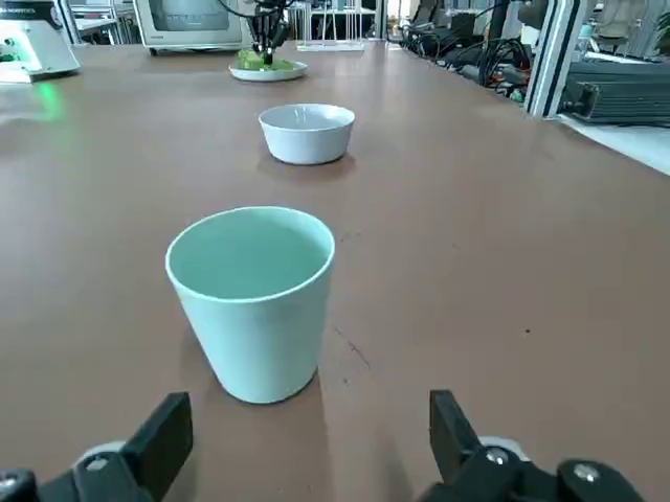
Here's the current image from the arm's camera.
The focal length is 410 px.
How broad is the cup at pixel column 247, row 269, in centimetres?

Looks like 6.8 centimetres.

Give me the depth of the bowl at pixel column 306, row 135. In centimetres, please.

45.4 centimetres.

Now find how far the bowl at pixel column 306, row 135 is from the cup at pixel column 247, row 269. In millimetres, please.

The distance is about 264 millimetres.

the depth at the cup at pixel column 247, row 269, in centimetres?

Somewhere near 23.2 centimetres.

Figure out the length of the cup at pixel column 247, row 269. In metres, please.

0.099 metres or so.

